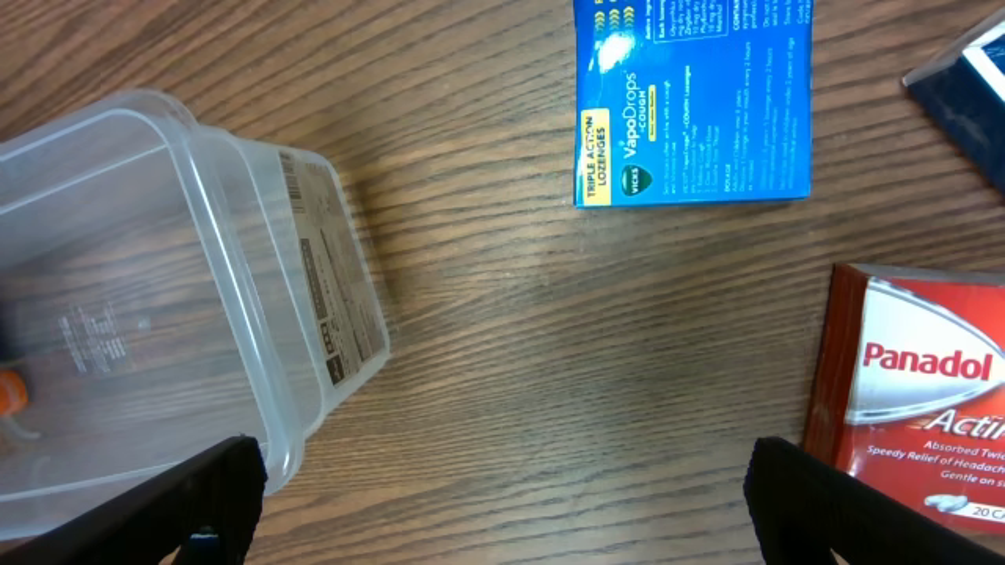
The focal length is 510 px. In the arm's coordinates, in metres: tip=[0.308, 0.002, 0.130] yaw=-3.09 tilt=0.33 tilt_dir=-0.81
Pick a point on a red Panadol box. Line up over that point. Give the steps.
Red Panadol box: at (905, 422)
Where the gripper would land: (568, 303)
Offset right in the picture ≈ 0.122 m
Offset up in the picture ≈ -0.029 m
Picture right, in the arm's axes = (cos(yaw), sin(yaw)) = (cos(-3.09), sin(-3.09)) = (-0.999, -0.052)
Picture up, in the arm's axes = (-sin(yaw), cos(yaw)) = (0.052, -0.999)
Move = offset right × picture right + offset up × picture up = 0.122 × (-0.999, -0.052) + (-0.029) × (0.052, -0.999) = (-0.123, 0.023) m
New position = tip + move = (0.308, 0.002) + (-0.123, 0.023) = (0.185, 0.025) m
Length of the move = √((-0.123)² + 0.023²) = 0.125 m
Lined up already (within 0.02 m)? 0.125 ≥ 0.02, so no
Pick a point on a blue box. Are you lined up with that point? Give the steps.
Blue box: at (693, 65)
Where the gripper would land: (568, 303)
Offset right in the picture ≈ 0.044 m
Offset up in the picture ≈ 0.093 m
Picture right, in the arm's axes = (cos(yaw), sin(yaw)) = (cos(-3.09), sin(-3.09)) = (-0.999, -0.052)
Picture up, in the arm's axes = (-sin(yaw), cos(yaw)) = (0.052, -0.999)
Move = offset right × picture right + offset up × picture up = 0.044 × (-0.999, -0.052) + 0.093 × (0.052, -0.999) = (-0.039, -0.095) m
New position = tip + move = (0.308, 0.002) + (-0.039, -0.095) = (0.269, -0.093) m
Length of the move = √((-0.039)² + (-0.095)²) = 0.103 m
Lined up (within 0.02 m)? 0.103 ≥ 0.02, so no
